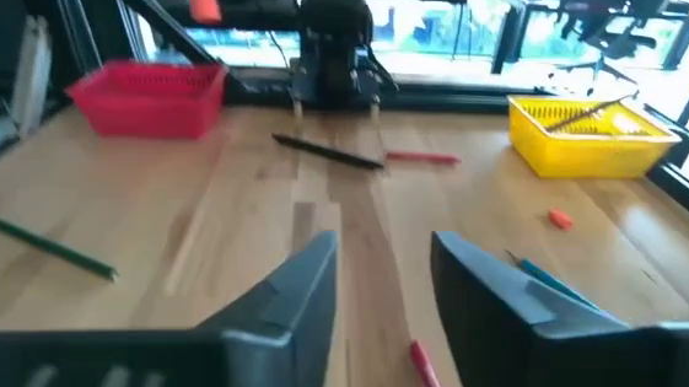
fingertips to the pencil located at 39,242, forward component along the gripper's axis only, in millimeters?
177 millimeters
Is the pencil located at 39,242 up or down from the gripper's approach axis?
down
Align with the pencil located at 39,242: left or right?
left
